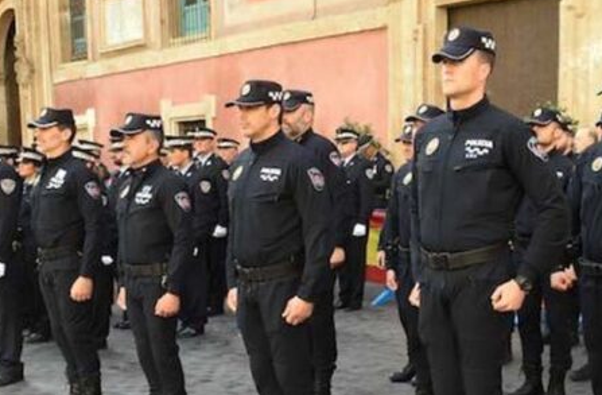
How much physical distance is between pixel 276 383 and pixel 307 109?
3.77 meters

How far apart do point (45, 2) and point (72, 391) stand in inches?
677

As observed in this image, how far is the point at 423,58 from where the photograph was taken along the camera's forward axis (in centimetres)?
1276

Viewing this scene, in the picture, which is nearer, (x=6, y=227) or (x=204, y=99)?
(x=6, y=227)

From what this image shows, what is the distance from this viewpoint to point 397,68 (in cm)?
1309

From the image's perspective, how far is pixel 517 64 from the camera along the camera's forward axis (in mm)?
11860

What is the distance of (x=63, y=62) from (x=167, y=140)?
12.1 meters

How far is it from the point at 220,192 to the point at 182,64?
8248mm

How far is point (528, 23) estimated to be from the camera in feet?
38.4

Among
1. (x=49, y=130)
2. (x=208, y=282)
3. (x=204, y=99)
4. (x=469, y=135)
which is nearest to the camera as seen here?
(x=469, y=135)

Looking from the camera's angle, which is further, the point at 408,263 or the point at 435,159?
the point at 408,263

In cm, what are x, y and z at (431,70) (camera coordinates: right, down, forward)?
(179, -171, 1273)

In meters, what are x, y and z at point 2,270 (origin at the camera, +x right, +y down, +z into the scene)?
(-2.35, 0.59, 7.58)

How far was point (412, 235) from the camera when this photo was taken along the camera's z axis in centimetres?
495

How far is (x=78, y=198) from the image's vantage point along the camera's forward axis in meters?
6.65

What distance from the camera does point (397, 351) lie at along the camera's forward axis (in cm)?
853

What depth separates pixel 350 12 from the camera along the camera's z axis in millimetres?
14243

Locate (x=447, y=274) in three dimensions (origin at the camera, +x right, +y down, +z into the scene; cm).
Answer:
(65, 34, 407)

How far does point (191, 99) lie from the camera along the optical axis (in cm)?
1789

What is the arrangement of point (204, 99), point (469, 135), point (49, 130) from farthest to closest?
point (204, 99) → point (49, 130) → point (469, 135)

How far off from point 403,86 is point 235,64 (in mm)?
4647

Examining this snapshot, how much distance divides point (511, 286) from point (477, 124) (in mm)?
750

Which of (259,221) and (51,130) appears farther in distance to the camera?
(51,130)
